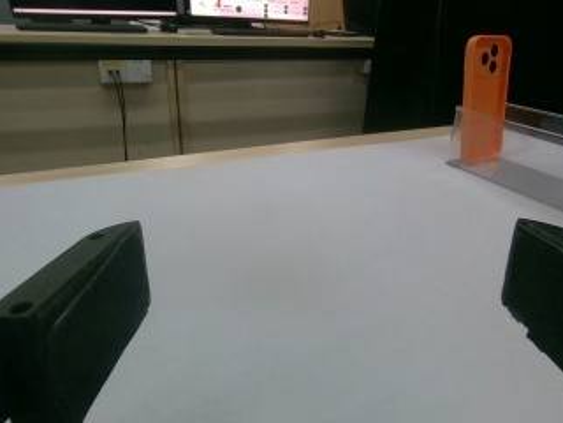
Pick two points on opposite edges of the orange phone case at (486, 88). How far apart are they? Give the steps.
Actual size ≈ 15.7 cm
Opposite edges: (482, 161), (489, 36)
Size in the image = √((489 − 482)² + (161 − 36)²) = 125 px
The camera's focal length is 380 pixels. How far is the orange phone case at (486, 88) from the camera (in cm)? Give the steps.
Depth = focal length × actual size / size in the image = 380 × 15.7 / 125 = 47.7 cm
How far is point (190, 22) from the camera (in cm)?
167.2
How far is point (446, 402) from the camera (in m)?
0.19
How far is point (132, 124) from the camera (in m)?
1.43
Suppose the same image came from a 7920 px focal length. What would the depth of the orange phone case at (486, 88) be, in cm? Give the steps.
Depth = focal length × actual size / size in the image = 7920 × 15.7 / 125 = 994.8 cm
